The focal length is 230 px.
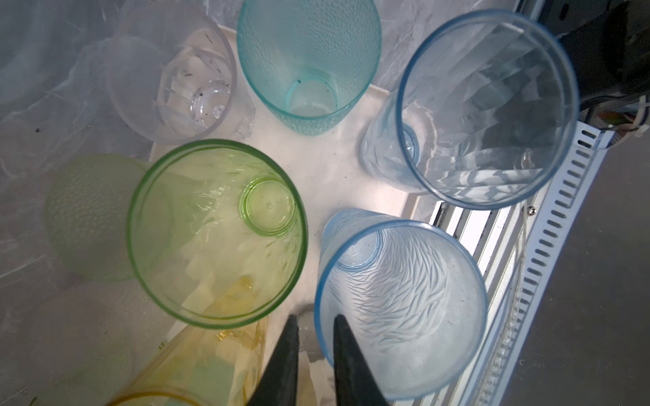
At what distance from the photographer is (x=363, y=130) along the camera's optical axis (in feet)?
0.790

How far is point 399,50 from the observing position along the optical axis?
0.240 metres

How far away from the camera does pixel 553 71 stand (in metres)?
0.106

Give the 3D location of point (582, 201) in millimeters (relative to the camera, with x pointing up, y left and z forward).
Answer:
(-3, -294, 253)

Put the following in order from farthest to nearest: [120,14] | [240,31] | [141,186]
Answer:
[120,14], [240,31], [141,186]

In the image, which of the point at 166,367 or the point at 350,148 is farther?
the point at 350,148

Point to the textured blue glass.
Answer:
[400,302]

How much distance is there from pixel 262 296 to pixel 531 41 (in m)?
0.174

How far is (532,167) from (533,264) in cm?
21.6

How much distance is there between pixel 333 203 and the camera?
246 millimetres

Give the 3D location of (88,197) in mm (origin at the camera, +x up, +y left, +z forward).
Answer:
(1, 143, 143)

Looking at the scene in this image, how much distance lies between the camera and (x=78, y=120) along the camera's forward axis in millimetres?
239

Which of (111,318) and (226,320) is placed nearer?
(226,320)

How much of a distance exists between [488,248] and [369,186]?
15.2 cm

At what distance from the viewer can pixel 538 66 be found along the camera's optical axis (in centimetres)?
11.0

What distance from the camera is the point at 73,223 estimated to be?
144 mm

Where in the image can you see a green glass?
(216,232)

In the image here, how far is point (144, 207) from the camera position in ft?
0.336

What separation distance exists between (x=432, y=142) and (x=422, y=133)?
0.014 meters
